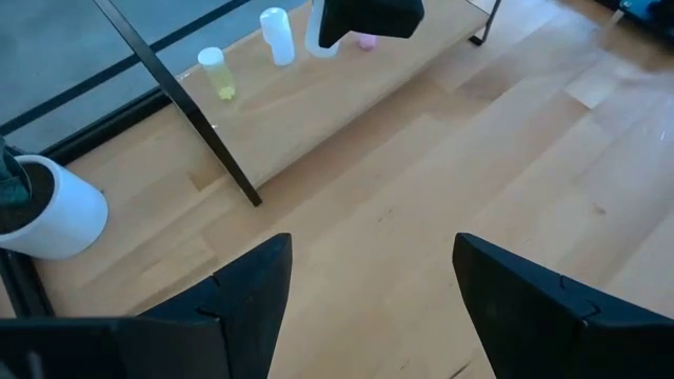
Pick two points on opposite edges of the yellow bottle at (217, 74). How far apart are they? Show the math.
True size ≈ 6.5 cm
Edges: (206, 47), (229, 101)
Size in pixels = √((229 − 206)² + (101 − 47)²) = 59 px
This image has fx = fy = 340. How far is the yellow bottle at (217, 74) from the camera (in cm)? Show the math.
Depth = focal length × true size ÷ size in pixels = 340 × 6.5 ÷ 59 = 37.5 cm
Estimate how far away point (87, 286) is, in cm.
37.2
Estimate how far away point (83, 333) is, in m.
0.036
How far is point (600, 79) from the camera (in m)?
0.471
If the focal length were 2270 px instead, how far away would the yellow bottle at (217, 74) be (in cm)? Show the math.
Depth = focal length × true size ÷ size in pixels = 2270 × 6.5 ÷ 59 = 250.1 cm
